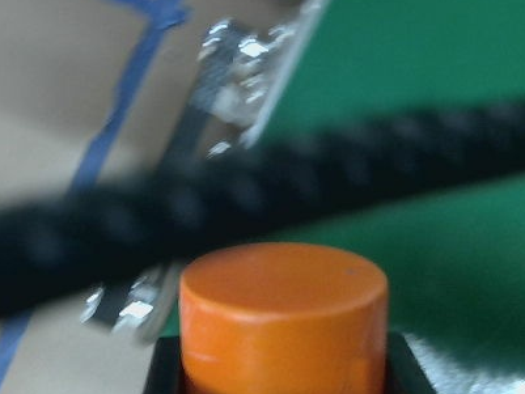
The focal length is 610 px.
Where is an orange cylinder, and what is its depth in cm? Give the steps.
Location: (283, 320)
Endpoints: (182, 353), (384, 353)
Apparent size = 384 - 182 = 202 px
Physical size ≈ 4.1 cm
Distance from the camera = focal length × physical size / apparent size = 610 × 4.1 / 202 = 12.4 cm
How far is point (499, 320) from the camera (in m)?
0.231
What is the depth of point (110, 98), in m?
0.274
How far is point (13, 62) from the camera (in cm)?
26.7
